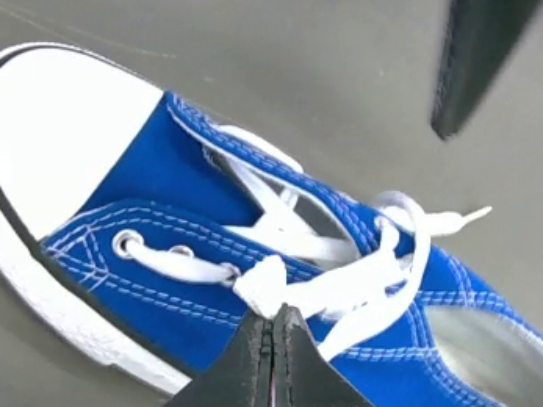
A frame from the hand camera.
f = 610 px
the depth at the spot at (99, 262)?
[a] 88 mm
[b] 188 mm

[b]

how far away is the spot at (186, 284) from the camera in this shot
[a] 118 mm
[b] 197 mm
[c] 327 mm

[b]

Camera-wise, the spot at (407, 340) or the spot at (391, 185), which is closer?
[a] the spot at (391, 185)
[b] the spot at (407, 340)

[b]

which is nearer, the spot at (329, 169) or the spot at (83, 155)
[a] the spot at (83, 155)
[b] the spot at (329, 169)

[a]

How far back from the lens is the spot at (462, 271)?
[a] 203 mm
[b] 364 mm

[a]

